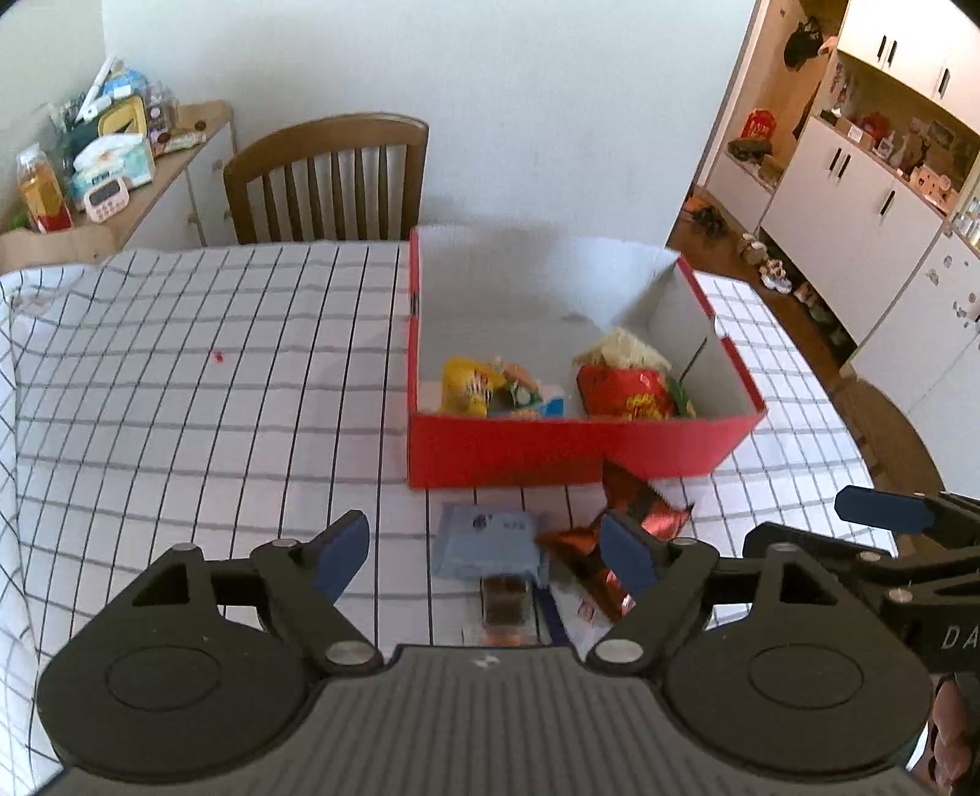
Identify whichever of the red box seen at column 552, row 450 and the side shelf seen at column 159, row 190 lies farther from the camera.
Probably the side shelf.
which one is more distant the wooden chair seen at column 331, row 178 or the yellow pack seen at column 466, row 383
The wooden chair is more distant.
Who is nearer to the camera, the red bag seen at column 631, row 392 or the small brown snack seen at column 506, row 604?
Looks like the small brown snack.
How far is the pale blue packet seen at column 487, row 542 from me, looking through this camera?
Close to 322 millimeters.
